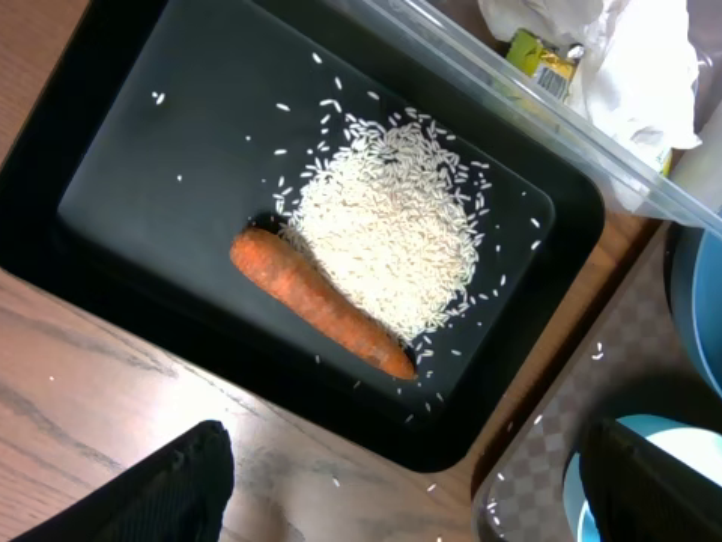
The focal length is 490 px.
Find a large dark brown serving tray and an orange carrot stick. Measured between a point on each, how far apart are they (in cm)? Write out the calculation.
Large dark brown serving tray: at (109, 232), depth ≈ 26.7 cm
Orange carrot stick: at (266, 261), depth ≈ 25.2 cm
Offset across the image ≈ 9.3 cm
Depth offset = 26.7 − 25.2 = 1.5 cm
Distance = √(offset across the image² + depth offset²) = √(9.3² + 1.5²) = 9.4 cm
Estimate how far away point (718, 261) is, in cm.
31.9
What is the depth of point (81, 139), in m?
0.252
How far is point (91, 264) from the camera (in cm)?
26.7
